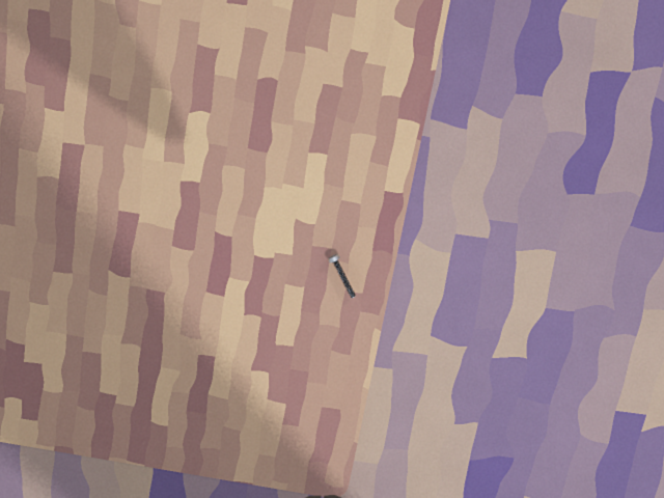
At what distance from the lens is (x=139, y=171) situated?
0.26 m

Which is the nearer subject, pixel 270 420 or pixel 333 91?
pixel 333 91

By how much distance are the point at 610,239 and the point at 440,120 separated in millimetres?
97

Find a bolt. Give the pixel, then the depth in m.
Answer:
(341, 274), 0.258 m

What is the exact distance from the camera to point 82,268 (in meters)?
0.27

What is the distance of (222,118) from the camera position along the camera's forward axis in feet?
0.82

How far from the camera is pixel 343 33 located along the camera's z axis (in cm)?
24.1

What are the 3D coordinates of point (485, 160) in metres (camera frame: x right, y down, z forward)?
(0.070, -0.040, 0.249)

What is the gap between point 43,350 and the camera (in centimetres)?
27.6

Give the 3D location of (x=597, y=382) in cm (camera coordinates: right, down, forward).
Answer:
(13.1, 6.6, 26.7)

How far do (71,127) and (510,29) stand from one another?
0.20 meters

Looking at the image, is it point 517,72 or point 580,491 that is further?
point 580,491

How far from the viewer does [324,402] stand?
0.902 feet

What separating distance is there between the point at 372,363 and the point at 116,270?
0.425 feet

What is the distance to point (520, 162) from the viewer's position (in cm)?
24.8

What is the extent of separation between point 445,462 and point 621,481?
0.09 metres

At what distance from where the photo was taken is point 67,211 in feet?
0.86
